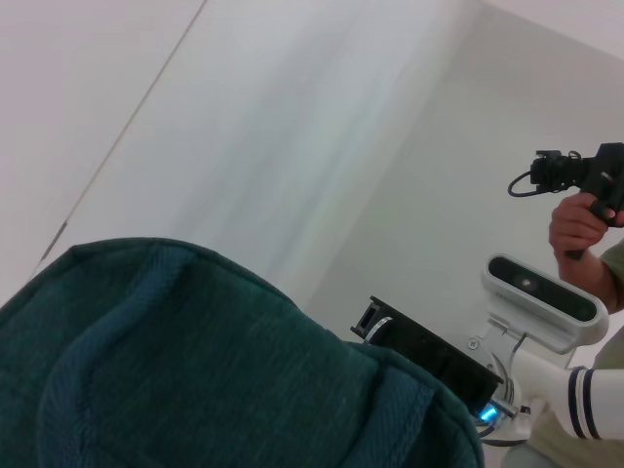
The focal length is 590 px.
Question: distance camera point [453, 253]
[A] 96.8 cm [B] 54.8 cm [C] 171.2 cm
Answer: [C]

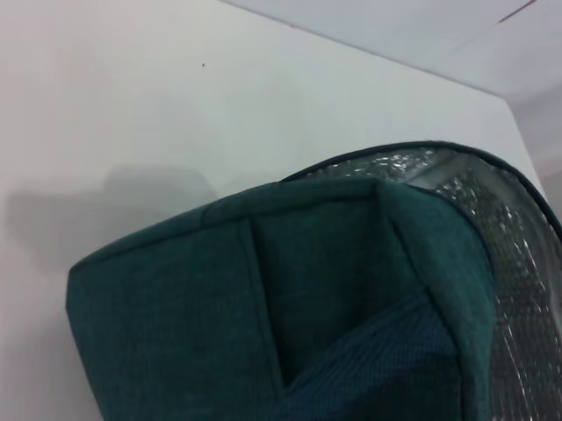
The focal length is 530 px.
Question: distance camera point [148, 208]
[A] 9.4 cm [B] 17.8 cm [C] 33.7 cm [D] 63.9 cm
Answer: [C]

